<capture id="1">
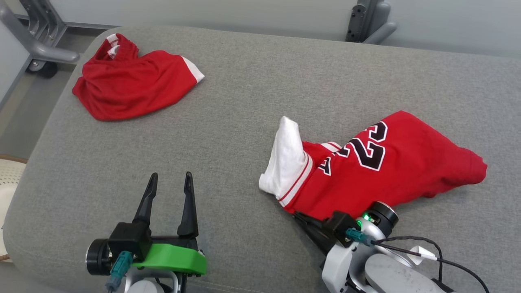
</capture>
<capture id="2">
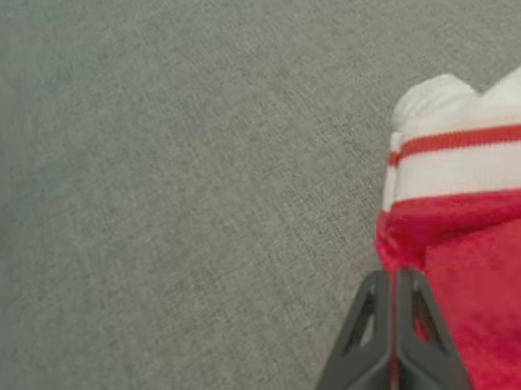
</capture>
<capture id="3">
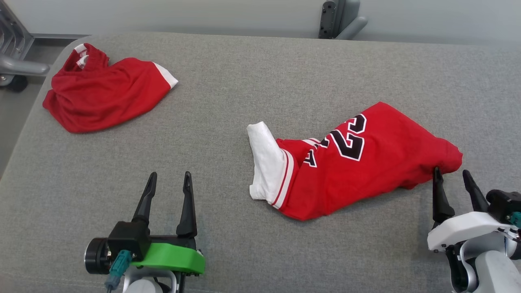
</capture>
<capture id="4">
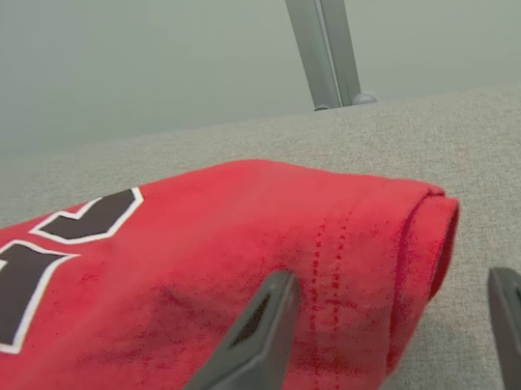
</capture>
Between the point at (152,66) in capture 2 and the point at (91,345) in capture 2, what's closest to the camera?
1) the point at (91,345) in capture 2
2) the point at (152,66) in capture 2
1
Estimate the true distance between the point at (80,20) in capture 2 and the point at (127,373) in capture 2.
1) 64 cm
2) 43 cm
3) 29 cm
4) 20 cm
4
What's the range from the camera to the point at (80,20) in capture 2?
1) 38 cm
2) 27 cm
2
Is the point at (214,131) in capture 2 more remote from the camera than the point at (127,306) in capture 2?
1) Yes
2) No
1
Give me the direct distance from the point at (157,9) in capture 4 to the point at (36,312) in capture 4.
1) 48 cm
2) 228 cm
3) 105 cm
1
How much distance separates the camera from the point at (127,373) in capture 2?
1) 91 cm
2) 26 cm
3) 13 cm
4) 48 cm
3
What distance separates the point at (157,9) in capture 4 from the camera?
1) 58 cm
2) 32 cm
1
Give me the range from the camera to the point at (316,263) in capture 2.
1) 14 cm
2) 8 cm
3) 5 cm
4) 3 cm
1
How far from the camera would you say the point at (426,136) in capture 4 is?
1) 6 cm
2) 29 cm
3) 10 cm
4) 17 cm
2
